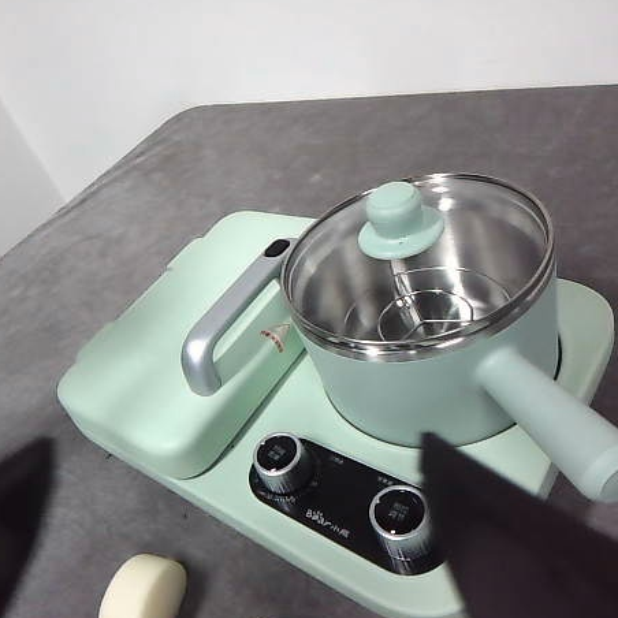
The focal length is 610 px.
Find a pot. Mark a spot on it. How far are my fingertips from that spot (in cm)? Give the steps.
Where the fingertips would meet: pixel (240, 455), depth ≈ 12.3 cm
Pot: pixel (420, 285), depth ≈ 39.2 cm
Ahead = object depth - fingertip depth = 39.2 - 12.3 = 26.9 cm
Right of the fingertips ≈ 11.7 cm
Down from the fingertips ≈ -4.4 cm
Distance = sqrt(ahead^2 + right^2 + down^2) = sqrt(26.9^2 + 11.7^2 + (-4.4)^2) = 29.7 cm
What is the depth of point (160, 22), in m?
1.048
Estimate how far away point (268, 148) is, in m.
0.883
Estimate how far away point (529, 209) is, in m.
0.354
